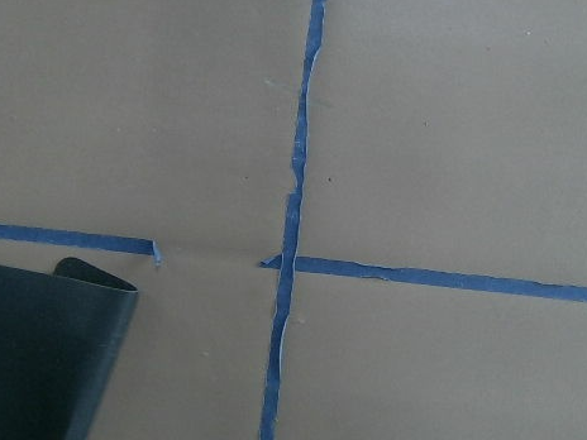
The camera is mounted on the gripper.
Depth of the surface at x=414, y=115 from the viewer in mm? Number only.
382
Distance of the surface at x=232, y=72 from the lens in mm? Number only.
391
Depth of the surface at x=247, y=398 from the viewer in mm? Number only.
384
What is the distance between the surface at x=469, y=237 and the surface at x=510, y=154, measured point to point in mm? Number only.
61
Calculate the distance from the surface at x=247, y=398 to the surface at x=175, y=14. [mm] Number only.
258
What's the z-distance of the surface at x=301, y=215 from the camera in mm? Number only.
385
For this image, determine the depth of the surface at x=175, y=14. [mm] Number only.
395
